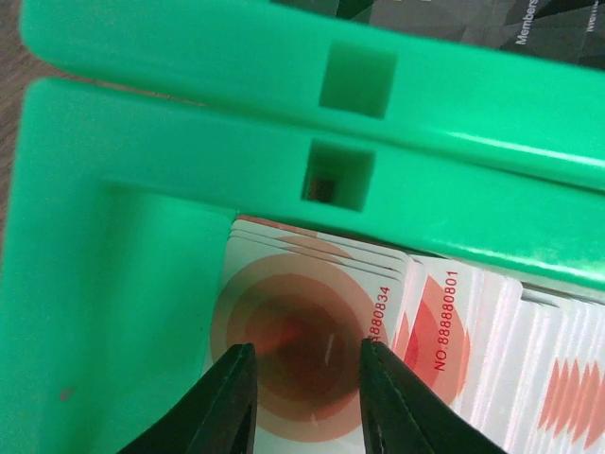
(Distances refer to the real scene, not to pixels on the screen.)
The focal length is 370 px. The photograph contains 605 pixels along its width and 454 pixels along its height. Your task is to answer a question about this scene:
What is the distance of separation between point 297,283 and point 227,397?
38 millimetres

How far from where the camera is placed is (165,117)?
0.048 m

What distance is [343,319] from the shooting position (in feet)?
0.325

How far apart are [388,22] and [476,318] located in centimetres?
8.3

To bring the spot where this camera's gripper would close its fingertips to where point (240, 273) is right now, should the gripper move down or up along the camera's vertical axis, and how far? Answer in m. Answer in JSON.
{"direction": "up", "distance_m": 0.023}

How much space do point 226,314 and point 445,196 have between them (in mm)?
72

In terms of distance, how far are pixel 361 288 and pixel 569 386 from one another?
6.5 cm

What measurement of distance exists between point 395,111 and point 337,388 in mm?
80

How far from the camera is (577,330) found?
0.101 metres

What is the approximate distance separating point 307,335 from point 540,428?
7.1cm

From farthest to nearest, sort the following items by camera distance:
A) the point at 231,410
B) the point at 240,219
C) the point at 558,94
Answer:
the point at 240,219 → the point at 231,410 → the point at 558,94

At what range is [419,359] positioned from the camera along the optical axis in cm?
10.0

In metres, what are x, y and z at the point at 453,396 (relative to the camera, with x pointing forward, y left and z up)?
(0.100, -0.040, -0.045)

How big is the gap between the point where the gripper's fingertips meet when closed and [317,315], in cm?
1.3

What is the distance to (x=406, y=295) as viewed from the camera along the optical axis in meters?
0.098

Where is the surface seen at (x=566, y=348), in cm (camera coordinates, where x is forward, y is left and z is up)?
(10.1, -7.2, -3.3)

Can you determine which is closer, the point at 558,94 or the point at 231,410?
the point at 558,94

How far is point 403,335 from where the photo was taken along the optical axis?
3.90 inches

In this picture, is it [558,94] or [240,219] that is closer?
[558,94]

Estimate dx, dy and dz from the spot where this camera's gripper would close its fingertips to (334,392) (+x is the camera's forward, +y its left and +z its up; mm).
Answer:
(6, -7, -10)

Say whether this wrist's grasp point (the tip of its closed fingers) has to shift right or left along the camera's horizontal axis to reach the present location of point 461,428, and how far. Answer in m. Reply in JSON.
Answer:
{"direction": "right", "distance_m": 0.023}

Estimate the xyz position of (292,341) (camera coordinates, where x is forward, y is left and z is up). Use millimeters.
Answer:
(101, 4, -30)

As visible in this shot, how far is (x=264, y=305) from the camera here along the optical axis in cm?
10.1

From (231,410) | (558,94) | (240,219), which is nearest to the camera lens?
(558,94)

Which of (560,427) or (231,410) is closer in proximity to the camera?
(231,410)

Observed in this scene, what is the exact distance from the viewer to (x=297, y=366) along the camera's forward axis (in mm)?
101

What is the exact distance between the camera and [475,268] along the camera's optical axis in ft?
0.326
